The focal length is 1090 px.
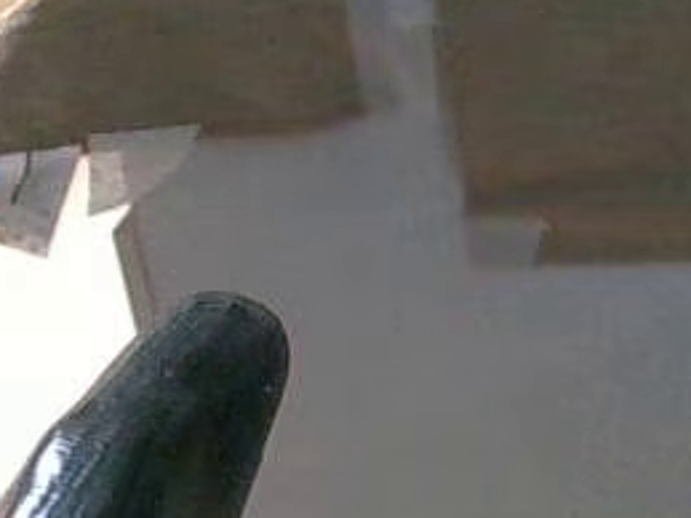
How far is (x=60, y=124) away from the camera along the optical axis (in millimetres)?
630

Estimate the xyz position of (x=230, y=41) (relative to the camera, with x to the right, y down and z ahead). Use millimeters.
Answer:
(-62, -118, 601)

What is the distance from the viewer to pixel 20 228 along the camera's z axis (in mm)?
654

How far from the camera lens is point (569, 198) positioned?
2.036ft

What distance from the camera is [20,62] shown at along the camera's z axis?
2.031 ft

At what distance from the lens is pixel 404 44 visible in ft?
1.935

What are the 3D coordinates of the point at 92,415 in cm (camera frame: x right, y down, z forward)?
(-1.8, 1.1, 8.0)

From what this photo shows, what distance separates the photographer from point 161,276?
70.5cm

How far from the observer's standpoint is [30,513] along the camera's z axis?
0.069m

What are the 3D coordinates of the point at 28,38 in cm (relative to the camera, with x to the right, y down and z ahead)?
(-17.5, -12.1, 61.5)

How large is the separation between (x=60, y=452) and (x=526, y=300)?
601 millimetres

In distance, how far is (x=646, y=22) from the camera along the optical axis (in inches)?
22.07

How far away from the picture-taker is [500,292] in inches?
26.10
